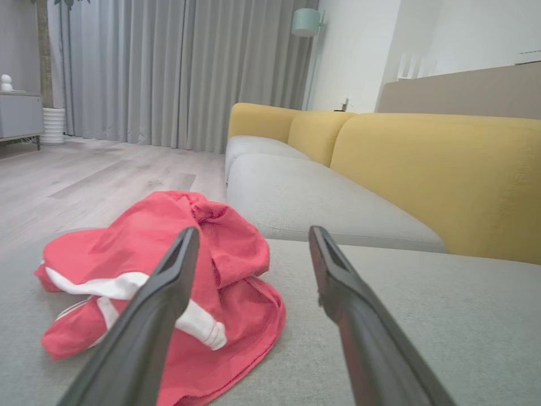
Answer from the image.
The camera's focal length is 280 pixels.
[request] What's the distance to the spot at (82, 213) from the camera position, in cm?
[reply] Approx. 131.3 centimeters
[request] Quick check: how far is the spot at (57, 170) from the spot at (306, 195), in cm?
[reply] Approx. 198.5 centimeters
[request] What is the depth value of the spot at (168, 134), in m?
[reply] Approx. 3.548 meters
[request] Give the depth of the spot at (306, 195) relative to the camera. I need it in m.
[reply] Approx. 0.842 meters
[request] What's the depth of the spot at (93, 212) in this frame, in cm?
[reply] Approx. 134.5 centimeters
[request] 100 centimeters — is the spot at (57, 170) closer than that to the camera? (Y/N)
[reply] N
